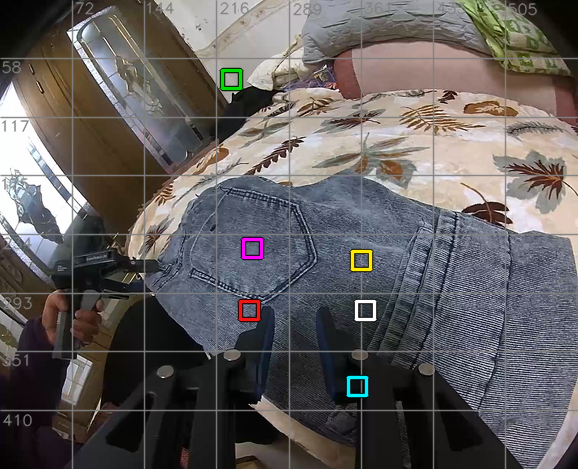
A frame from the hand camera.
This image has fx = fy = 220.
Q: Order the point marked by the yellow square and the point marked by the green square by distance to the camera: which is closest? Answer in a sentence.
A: The point marked by the yellow square is closest.
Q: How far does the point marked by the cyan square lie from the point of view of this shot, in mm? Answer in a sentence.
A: It's about 65 mm away.
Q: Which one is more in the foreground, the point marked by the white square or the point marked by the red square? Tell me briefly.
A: The point marked by the white square, it seems.
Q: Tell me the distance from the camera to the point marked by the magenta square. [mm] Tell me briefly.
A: Depth: 219 mm.
